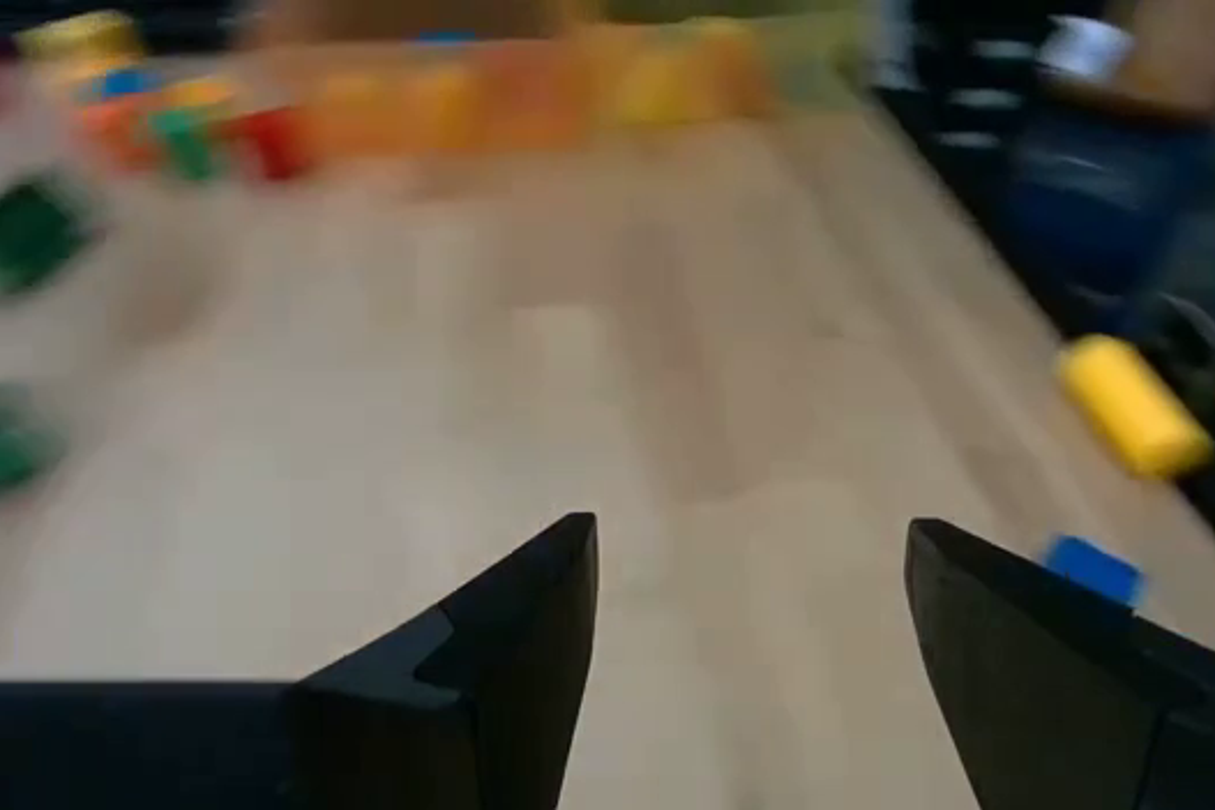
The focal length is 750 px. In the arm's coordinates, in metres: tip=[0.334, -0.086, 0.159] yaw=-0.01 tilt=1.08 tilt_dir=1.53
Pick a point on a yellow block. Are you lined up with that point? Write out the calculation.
Yellow block: at (1158, 439)
Where the gripper would land if lowered vertically: below the picture
Gap right in the picture ≈ 0.208 m
Gap up in the picture ≈ 0.150 m
Picture right, in the arm's axes = (cos(yaw), sin(yaw)) = (cos(-0.01), sin(-0.01)) = (1.000, -0.010)
Picture up, in the arm's axes = (-sin(yaw), cos(yaw)) = (0.010, 1.000)
Move = gap right × picture right + gap up × picture up = 0.208 × (1.000, -0.010) + 0.150 × (0.010, 1.000) = (0.209, 0.148) m
Target = tip + move = (0.334, -0.086) + (0.209, 0.148) = (0.543, 0.062) m
Distance to move = √(0.209² + 0.148²) = 0.256 m
Lined up (within 0.02 m)? 0.256 ≥ 0.02, so no
